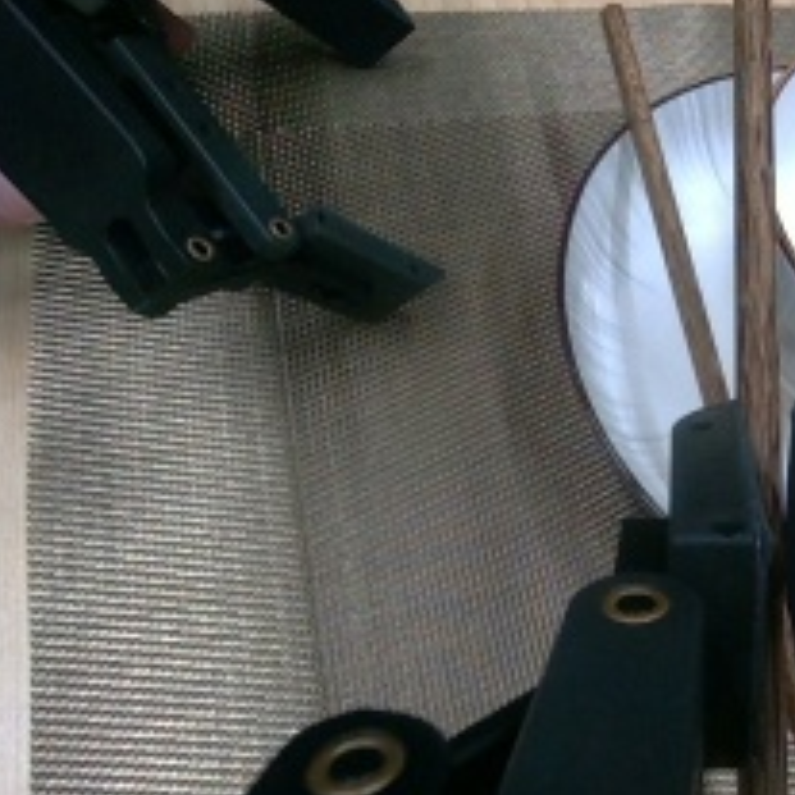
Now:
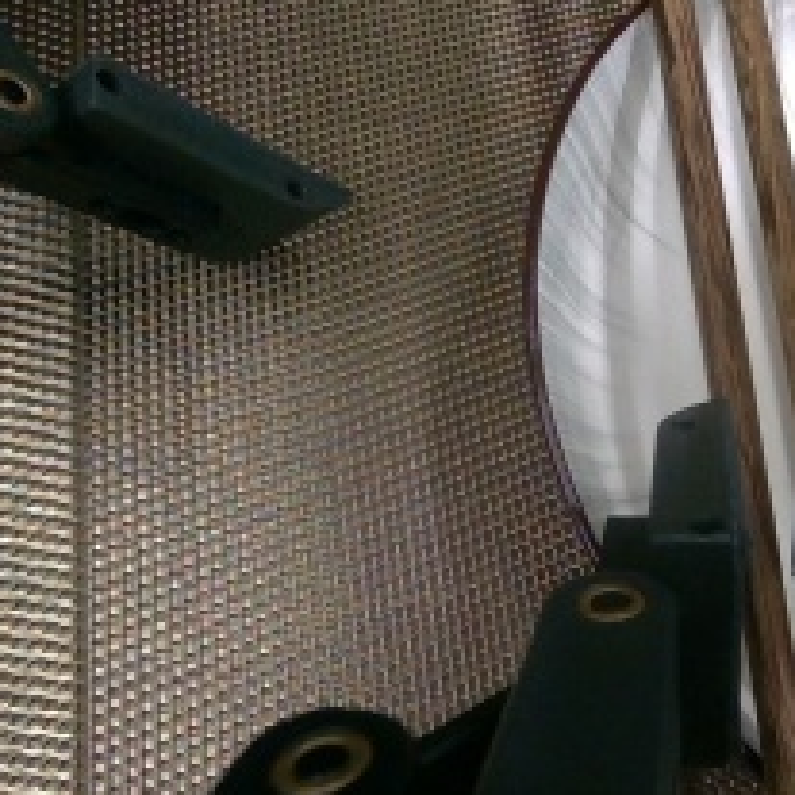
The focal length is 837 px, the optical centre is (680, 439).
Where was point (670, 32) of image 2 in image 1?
[645, 146]
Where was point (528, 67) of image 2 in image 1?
[545, 182]
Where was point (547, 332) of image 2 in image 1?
[574, 338]
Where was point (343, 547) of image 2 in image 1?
[458, 491]
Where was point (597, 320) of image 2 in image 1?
[613, 338]
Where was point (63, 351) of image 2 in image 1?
[277, 386]
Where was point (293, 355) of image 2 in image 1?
[415, 377]
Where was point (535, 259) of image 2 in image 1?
[564, 295]
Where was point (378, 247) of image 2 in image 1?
[460, 307]
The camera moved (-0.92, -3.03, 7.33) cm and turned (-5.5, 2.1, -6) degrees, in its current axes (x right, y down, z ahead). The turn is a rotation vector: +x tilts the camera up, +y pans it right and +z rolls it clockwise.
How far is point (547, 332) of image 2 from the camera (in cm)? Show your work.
Same point in image 1: (574, 338)
Lens distortion: small
Corrected for the turn = (574, 338) rotated by (5.5, -2.1, 6) degrees = (556, 242)
Shift in y = 242 − 332 = -90 px
Pixels from centre = 242 − 439 = -197 px
Depth = (focal length × move down − pixels from centre × move ahead) / shift = (837 × (-3.03) − (-197) × 7.33) / (-90) = (-2536.11 − (-1444.01)) / (-90) = -1092.1 / (-90) = 12.1 cm
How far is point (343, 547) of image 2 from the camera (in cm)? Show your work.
Same point in image 1: (458, 491)
Lens distortion: small
Corrected for the turn = (458, 491) rotated by (5.5, -2.1, 6) degrees = (425, 385)
Shift in y = 385 − 547 = -162 px
Pixels from centre = 385 − 439 = -54 px
Depth = (focal length × move down − pixels from centre × move ahead) / shift = (837 × (-3.03) − (-54) × 7.33) / (-162) = (-2536.11 − (-395.82)) / (-162) = -2140.29 / (-162) = 13.2 cm
